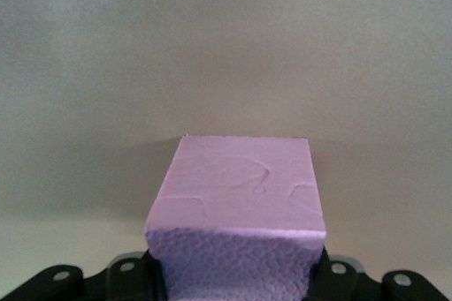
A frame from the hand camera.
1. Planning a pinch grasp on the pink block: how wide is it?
roughly 0.057 m
